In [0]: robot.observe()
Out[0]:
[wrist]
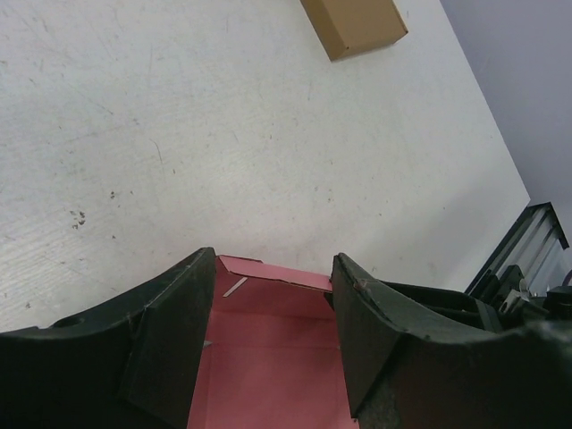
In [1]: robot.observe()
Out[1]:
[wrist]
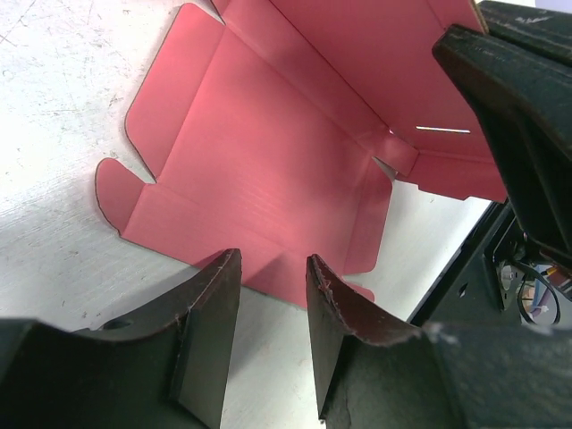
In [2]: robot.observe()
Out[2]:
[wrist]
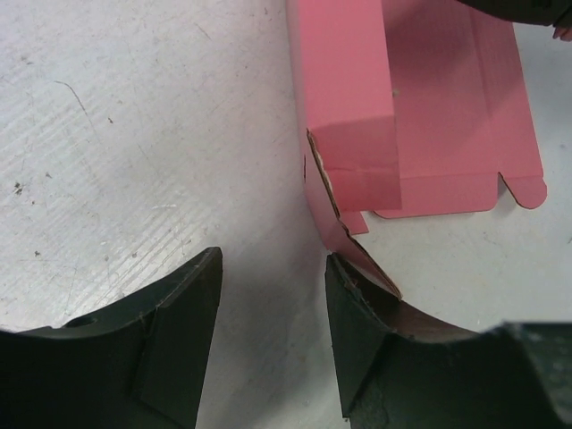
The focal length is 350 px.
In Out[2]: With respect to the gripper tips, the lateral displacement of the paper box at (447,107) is 95 millimetres to the right.
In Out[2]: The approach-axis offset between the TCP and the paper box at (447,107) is 91 millimetres.
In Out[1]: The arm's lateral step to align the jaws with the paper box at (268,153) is 3 millimetres to the left.
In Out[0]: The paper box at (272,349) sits 149 millimetres from the gripper's fingertips.
